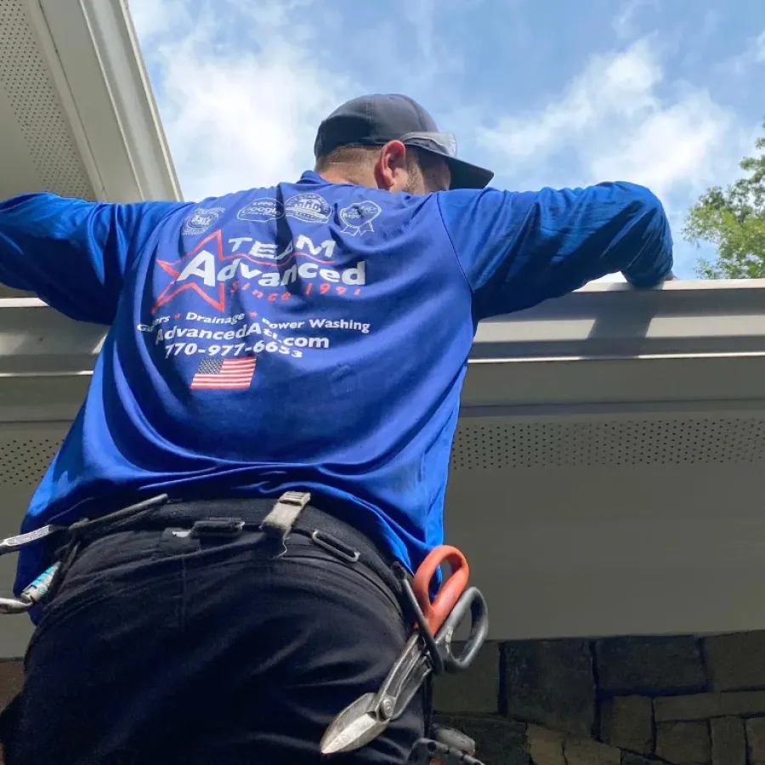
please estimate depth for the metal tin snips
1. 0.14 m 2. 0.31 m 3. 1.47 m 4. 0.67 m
3. 1.47 m
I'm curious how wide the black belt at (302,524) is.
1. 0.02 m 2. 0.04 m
2. 0.04 m
